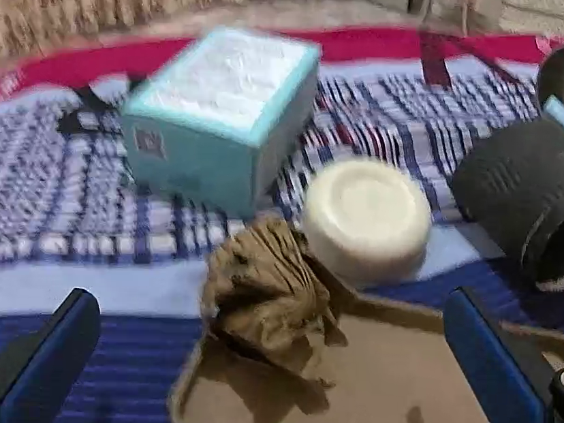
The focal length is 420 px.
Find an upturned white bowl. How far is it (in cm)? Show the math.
Location: (368, 222)
Endpoints: (302, 210), (429, 238)
Size in the image = sqrt((429 - 302)^2 + (238 - 210)^2) = 130 px
Real size: about 5.7 cm
Depth = focal length * real size / size in the image = 420 * 5.7 / 130 = 18.4 cm
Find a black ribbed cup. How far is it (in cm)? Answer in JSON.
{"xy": [542, 205], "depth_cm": 14.8}
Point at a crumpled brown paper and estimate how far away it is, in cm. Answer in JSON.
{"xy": [270, 307], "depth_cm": 11.8}
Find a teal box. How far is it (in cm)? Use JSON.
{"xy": [222, 120], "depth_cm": 18.0}
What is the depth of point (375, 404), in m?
0.125
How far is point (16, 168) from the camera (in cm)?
21.3
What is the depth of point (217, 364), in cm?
13.7
